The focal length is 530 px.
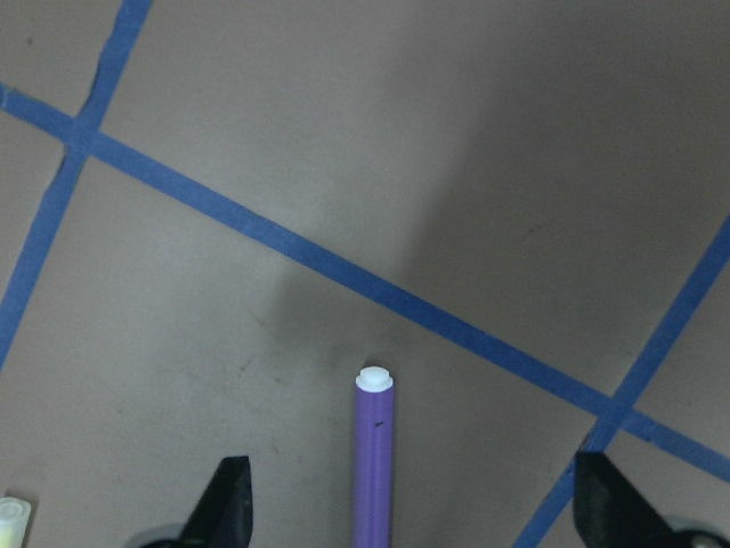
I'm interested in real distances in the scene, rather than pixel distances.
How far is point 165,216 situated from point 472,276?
124mm

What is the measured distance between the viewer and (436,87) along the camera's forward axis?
0.198 metres

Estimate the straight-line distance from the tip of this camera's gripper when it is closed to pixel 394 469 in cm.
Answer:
7.5

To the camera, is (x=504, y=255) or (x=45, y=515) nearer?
(x=504, y=255)

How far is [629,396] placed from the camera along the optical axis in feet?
0.728

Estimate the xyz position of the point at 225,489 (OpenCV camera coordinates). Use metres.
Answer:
(-0.034, 0.051, 0.126)

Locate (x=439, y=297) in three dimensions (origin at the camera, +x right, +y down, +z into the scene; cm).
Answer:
(2.9, 0.9, 21.4)

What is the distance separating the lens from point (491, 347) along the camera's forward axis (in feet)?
0.716

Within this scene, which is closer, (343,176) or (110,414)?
(343,176)

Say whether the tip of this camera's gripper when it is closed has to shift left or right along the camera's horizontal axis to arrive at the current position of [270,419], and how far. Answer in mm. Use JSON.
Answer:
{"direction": "left", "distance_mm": 54}

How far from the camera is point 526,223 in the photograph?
0.207m

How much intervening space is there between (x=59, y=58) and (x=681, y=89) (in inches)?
9.15

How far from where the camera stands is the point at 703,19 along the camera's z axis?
0.628 feet

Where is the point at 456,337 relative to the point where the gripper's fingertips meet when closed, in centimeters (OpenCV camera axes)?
(2.4, -3.2, 5.7)

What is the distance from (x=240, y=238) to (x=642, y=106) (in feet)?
0.530

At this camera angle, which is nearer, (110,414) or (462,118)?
(462,118)

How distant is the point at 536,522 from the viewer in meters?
0.235

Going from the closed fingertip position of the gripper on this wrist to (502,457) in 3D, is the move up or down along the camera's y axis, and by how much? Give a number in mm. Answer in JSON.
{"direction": "down", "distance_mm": 21}

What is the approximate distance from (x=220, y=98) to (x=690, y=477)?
0.252 meters

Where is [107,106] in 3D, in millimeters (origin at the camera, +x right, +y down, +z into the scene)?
(-99, -64, 201)

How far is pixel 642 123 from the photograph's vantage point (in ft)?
0.653

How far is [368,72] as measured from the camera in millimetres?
197

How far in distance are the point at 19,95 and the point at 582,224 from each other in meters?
0.222

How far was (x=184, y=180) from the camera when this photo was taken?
0.206 meters

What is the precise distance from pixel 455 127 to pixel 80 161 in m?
0.145
